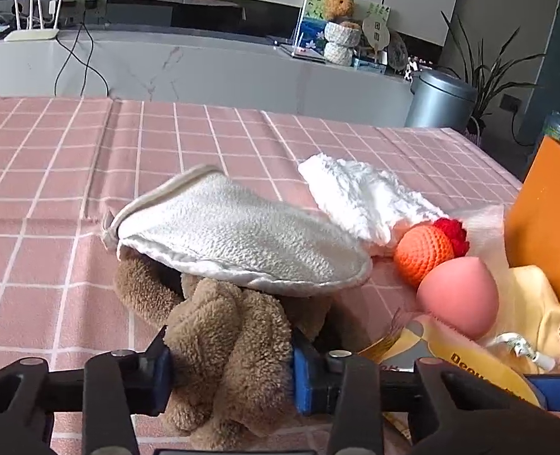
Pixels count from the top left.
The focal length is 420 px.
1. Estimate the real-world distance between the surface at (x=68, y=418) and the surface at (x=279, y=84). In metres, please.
1.48 m
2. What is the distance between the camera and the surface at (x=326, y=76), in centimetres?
152 cm
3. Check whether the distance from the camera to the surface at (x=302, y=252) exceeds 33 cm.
No
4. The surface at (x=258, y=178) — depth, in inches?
14 in
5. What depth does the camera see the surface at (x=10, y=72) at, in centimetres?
117 cm
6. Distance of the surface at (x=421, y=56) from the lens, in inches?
72 in
